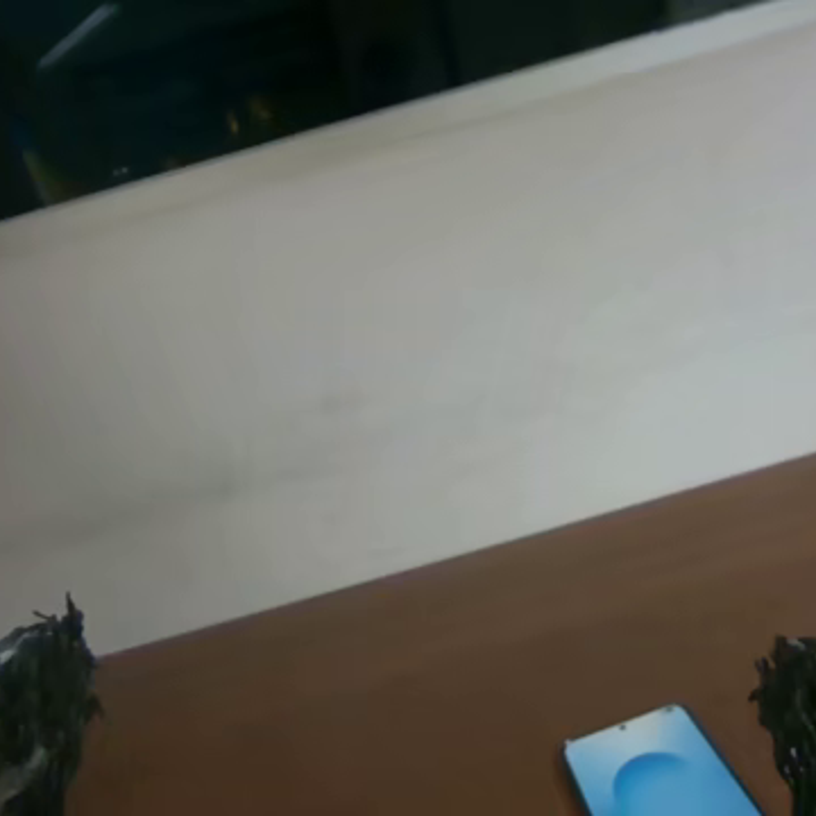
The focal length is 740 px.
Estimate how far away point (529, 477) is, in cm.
66.6
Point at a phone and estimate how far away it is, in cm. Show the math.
Position in the image: (649, 769)
Endpoints: (565, 760), (721, 760)
Span in pixels = 721 - 565 = 156 px
True span ≈ 8.4 cm
Depth = focal length × true span / span in pixels = 740 × 8.4 / 156 = 39.8 cm
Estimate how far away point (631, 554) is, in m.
0.601
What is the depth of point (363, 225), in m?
0.601
